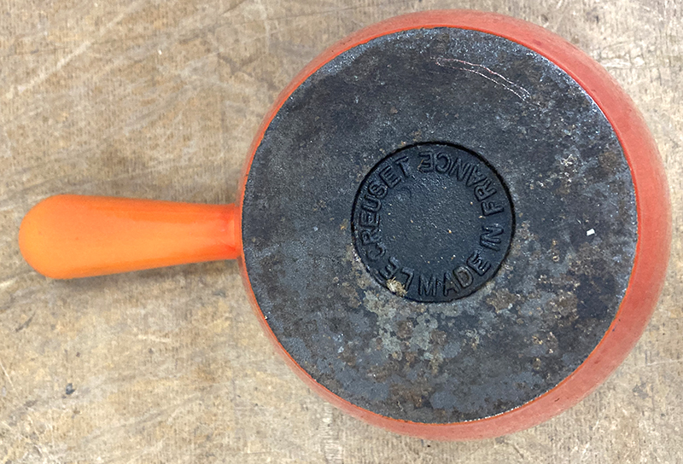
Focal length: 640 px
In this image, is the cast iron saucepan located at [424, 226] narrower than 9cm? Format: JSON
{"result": false}
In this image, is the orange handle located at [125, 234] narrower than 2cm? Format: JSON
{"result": false}
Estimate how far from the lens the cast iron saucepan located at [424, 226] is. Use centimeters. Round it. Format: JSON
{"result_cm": 27}
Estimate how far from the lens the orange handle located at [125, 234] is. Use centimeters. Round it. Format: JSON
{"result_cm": 30}
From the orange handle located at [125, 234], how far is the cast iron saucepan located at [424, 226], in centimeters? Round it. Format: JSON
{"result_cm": 14}
